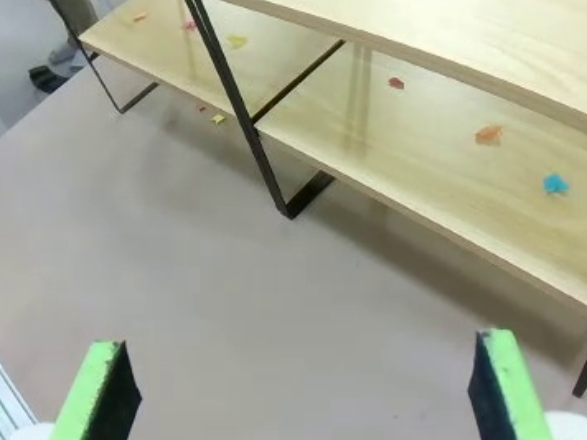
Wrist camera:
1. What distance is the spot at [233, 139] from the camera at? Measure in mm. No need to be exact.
Looks like 852 millimeters.
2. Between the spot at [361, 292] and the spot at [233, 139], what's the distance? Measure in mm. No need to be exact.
approx 326 millimeters
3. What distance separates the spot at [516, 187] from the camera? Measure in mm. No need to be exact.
It's about 489 millimeters away.
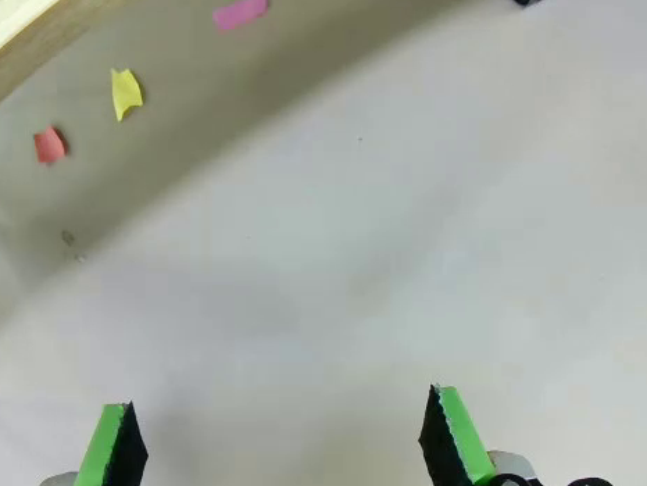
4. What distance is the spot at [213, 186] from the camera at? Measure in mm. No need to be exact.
Looks like 241 millimeters.
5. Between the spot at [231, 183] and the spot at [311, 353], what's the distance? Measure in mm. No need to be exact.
approx 90 millimeters
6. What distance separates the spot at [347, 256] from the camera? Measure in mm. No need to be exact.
It's about 235 millimeters away.
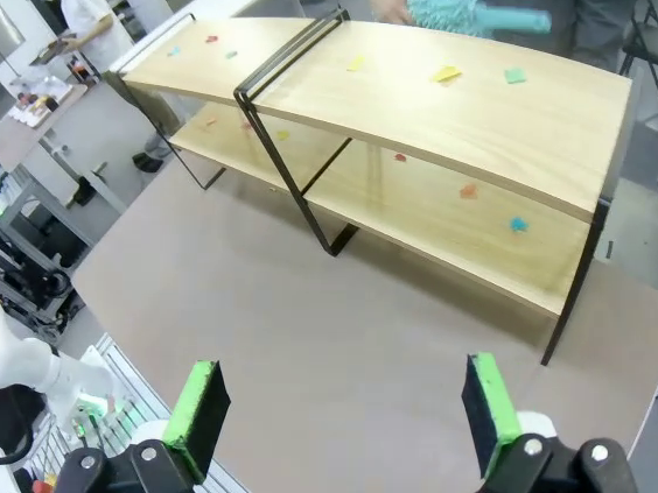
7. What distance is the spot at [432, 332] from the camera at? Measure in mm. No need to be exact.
Looks like 608 millimeters.
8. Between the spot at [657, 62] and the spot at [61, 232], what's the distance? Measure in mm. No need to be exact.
approx 3321 millimeters
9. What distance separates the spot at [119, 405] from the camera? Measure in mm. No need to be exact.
It's about 861 millimeters away.
